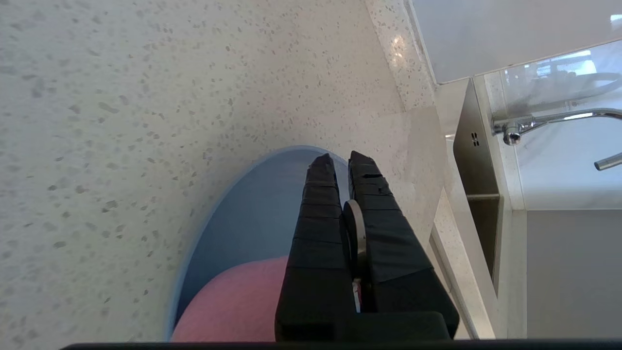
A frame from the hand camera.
- Say the depth of the surface at [34, 151]. Give it in cm. No need to be exact. Reply in plain English.
- It's about 12 centimetres away.
- Say the depth of the surface at [518, 122]. Give it in cm. No need to be exact. Reply in plain English.
- It's about 88 centimetres away.
- Say the depth of the surface at [32, 76]. Give it in cm. No need to be exact. Reply in plain English.
- It's about 12 centimetres away.
- Say the depth of the surface at [285, 20]. Give it in cm. No need to be exact. Reply in plain English.
- It's about 23 centimetres away.
- Say the depth of the surface at [220, 134]. Give it in cm. No need to be exact. Reply in plain English.
- It's about 19 centimetres away.
- Say the depth of the surface at [533, 196]. Give it in cm. No need to be exact. Reply in plain English.
- It's about 109 centimetres away.
- distance camera the surface at [110, 196]
Give it in cm. No need to be exact. Reply in plain English.
- The camera is 14 centimetres from the surface at [110, 196].
- Straight-line distance, the surface at [220, 134] to the surface at [285, 20] in cm? No need to be exact. Reply in plain English.
- Just about 10 centimetres.
